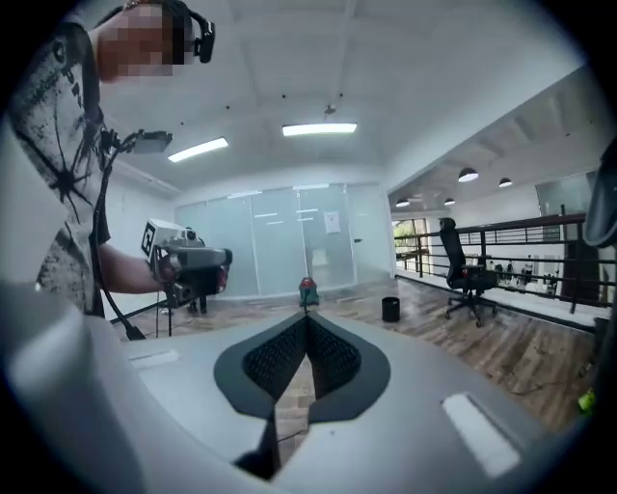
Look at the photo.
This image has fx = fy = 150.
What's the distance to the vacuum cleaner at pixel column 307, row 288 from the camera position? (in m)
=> 2.45 metres.
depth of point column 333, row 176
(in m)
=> 3.19 metres.
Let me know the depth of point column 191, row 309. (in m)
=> 2.18 metres.
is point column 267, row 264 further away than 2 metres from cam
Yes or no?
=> Yes.
